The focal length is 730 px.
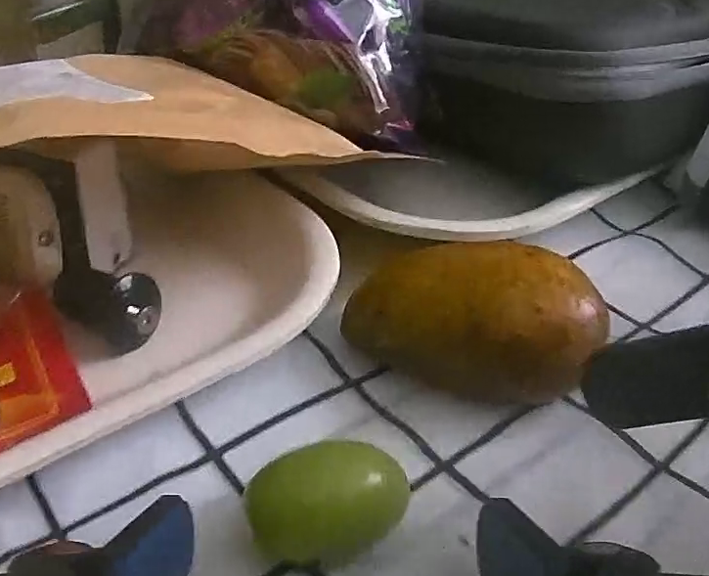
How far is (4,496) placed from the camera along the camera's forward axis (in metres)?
0.17

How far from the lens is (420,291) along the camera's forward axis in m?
0.20

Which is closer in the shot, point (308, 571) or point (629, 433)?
point (308, 571)

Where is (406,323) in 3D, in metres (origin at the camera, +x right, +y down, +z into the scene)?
(0.015, 0.010, 0.204)

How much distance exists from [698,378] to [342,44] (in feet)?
0.61

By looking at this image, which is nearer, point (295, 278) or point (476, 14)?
point (295, 278)

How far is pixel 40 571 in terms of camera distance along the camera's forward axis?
0.09 metres

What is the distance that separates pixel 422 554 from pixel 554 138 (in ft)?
0.54

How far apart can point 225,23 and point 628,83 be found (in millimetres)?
154

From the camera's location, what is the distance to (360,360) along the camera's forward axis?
0.22 metres

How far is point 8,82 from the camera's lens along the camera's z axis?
201mm

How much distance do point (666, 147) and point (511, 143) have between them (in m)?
0.07

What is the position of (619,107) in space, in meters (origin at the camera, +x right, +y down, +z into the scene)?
(0.097, -0.067, 0.248)

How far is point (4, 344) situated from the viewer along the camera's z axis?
0.21 m

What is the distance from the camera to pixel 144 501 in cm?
17.3

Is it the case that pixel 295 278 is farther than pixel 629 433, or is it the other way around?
pixel 295 278

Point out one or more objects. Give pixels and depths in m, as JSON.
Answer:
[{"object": "brown-yellow mango", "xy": [479, 321], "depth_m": 0.195}, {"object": "brown envelope", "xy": [88, 125], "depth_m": 0.167}, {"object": "small green fruit", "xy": [325, 502], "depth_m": 0.154}, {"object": "checked tablecloth", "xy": [538, 477], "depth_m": 0.180}, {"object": "grey case", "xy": [587, 57], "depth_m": 0.243}]

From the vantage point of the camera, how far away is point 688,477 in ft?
0.58
